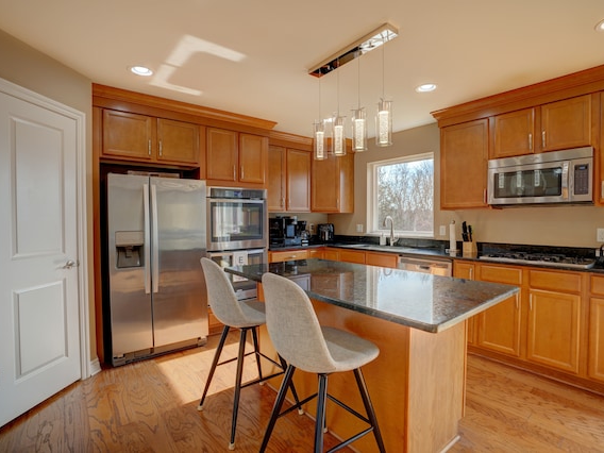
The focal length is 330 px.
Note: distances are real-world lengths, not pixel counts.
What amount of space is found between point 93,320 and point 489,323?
11.1ft

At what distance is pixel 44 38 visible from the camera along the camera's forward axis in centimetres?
205

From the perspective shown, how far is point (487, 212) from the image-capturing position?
11.1 ft

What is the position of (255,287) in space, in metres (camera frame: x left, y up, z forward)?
(0.53, -0.70, 3.73)

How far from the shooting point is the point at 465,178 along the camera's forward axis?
327 centimetres

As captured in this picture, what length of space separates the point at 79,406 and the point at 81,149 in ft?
6.10

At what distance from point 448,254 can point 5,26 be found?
147 inches

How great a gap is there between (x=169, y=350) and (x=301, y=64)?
9.04 feet

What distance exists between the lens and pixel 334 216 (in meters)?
5.21

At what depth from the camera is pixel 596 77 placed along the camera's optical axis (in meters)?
2.43

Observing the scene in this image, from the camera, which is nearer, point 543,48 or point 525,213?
point 543,48

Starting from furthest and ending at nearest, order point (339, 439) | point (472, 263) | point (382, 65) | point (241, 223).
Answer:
point (241, 223)
point (472, 263)
point (382, 65)
point (339, 439)

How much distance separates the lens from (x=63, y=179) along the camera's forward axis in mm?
2392

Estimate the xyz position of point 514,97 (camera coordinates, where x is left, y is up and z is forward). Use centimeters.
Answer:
(-184, 112, 284)

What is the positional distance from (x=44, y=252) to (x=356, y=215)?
3.69m

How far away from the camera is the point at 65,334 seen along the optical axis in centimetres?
242

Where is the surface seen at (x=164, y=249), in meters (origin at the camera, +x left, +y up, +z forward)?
(1.26, -0.21, 2.98)

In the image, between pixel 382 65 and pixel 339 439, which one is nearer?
pixel 339 439

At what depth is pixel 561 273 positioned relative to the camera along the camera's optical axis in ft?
8.13

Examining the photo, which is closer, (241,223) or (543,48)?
(543,48)

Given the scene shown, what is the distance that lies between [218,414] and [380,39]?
8.39 feet

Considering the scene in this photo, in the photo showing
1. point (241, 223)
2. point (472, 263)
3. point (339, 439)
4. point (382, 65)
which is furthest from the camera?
point (241, 223)

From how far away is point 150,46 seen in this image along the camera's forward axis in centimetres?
213
